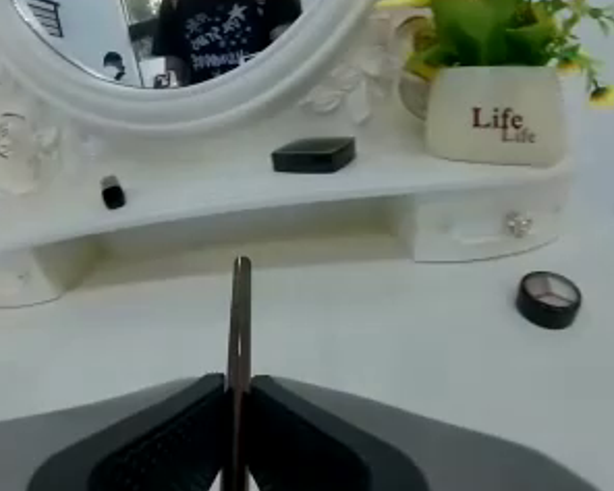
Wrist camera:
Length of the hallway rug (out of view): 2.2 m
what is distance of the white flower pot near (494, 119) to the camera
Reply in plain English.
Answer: Depth: 22.1 centimetres.
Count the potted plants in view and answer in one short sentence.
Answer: There is one potted plant.
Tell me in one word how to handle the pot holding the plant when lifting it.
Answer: Gently
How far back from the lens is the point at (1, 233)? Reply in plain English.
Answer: Roughly 24.4 centimetres.
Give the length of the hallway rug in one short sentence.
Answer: The hallway rug is 2.2 m long.
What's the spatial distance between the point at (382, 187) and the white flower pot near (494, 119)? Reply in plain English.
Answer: It comes to 10.4 centimetres.
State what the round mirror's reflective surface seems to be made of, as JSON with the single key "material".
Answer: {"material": "glass"}
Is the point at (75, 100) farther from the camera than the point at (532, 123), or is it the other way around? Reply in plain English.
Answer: The point at (75, 100), it's more distant.
